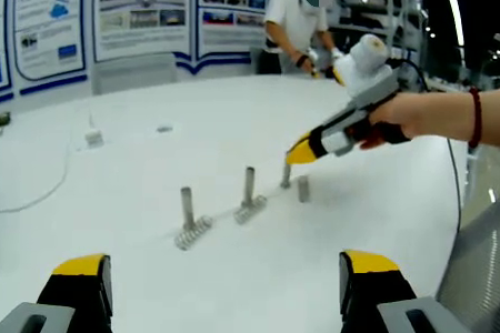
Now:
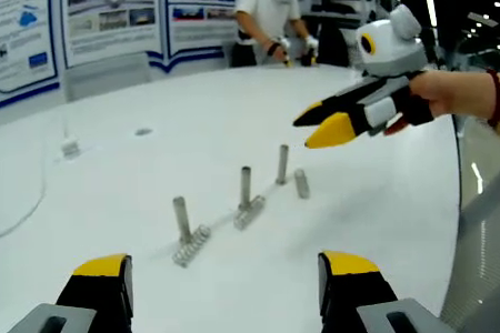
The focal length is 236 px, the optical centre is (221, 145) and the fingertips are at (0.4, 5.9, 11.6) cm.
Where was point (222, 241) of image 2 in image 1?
[223, 232]
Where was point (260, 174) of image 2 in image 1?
[264, 176]
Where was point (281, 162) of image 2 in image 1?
[286, 168]
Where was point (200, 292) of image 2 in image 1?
[195, 274]
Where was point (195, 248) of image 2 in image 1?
[196, 234]
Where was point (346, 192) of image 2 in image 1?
[346, 200]
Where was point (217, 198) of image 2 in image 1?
[222, 190]
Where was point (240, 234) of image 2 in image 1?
[240, 228]
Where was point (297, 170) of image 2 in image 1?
[300, 177]
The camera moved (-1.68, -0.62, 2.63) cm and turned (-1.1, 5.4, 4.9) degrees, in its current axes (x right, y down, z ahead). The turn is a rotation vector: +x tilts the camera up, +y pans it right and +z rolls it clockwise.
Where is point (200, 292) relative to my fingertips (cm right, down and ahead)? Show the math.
In image 1: (195, 274)
Lens distortion: too large to triangulate
Depth by eye ≈ 18.3 cm
Right of the camera ≈ -1.9 cm
Down from the camera ≈ 13.3 cm
Offset = (right, down, depth) − fingertips = (-1.9, 13.3, 18.3) − (0.4, 5.9, 11.6) = (-2.3, 7.4, 6.7) cm
Between the fingers? no
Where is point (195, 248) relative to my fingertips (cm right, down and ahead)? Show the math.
In image 1: (196, 234)
Lens distortion: too large to triangulate
Depth by eye ≈ 23.2 cm
Right of the camera ≈ -2.8 cm
Down from the camera ≈ 10.8 cm
Offset = (right, down, depth) − fingertips = (-2.8, 10.8, 23.2) − (0.4, 5.9, 11.6) = (-3.2, 4.9, 11.6) cm
Between the fingers? no
